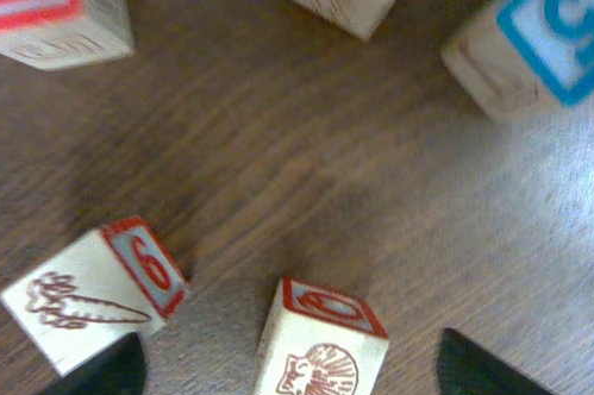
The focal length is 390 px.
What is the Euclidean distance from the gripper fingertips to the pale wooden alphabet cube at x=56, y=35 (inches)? 3.8 in
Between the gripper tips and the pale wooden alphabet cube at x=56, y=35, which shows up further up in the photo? the pale wooden alphabet cube at x=56, y=35
